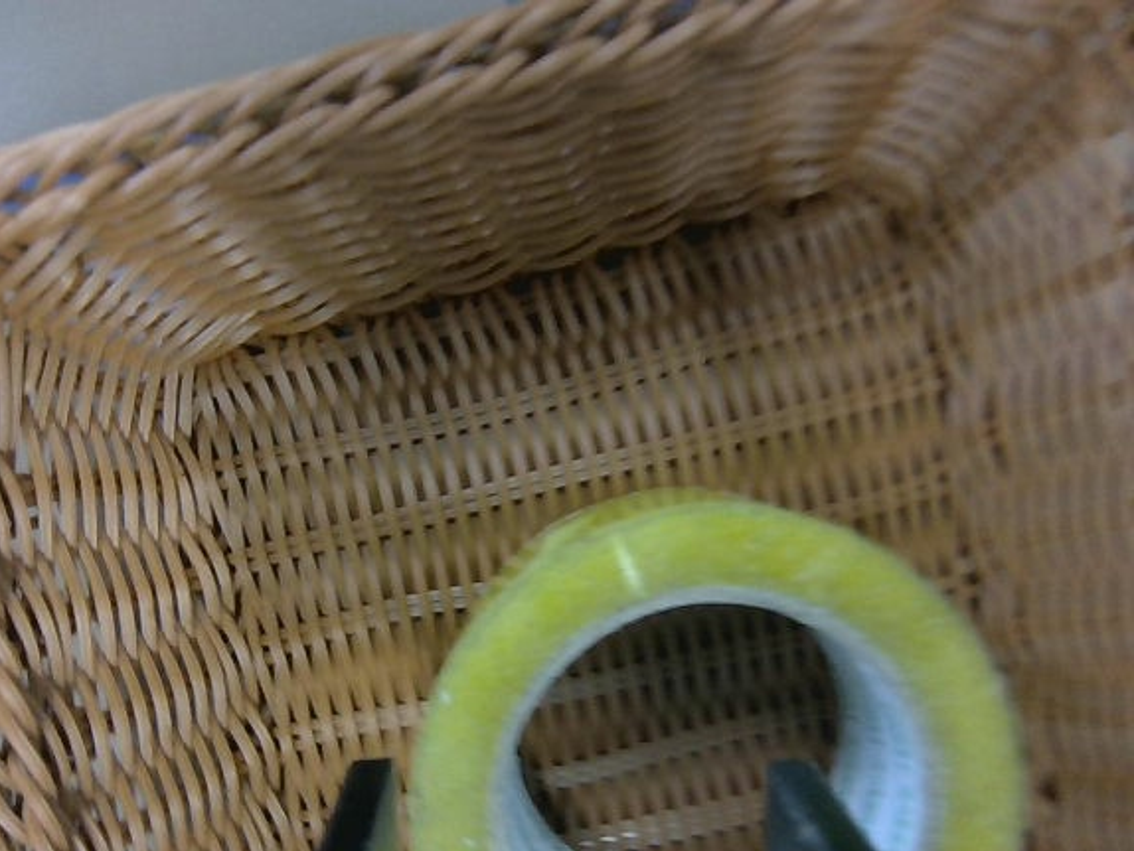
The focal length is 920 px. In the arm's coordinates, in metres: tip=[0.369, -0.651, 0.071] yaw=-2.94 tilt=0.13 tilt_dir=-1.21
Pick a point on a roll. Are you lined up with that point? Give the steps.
Roll: pixel (929, 769)
Spot straight below the gripper: (565, 715)
Gap right in the image ≈ 0.067 m
Gap up in the image ≈ 0.001 m
Image right, in the arm's axes = (cos(yaw), sin(yaw)) = (cos(-2.94), sin(-2.94)) = (-0.980, -0.200)
Image up, in the arm's axes = (-sin(yaw), cos(yaw)) = (0.200, -0.980)
Move = gap right × image right + gap up × image up = 0.067 × (-0.980, -0.200) + 0.001 × (0.200, -0.980) = (-0.065, -0.014) m
New position = tip + move = (0.369, -0.651) + (-0.065, -0.014) = (0.304, -0.665) m
Distance to move = √((-0.065)² + (-0.014)²) = 0.066 m
Lined up (within 0.02 m)? 0.066 ≥ 0.02, so no
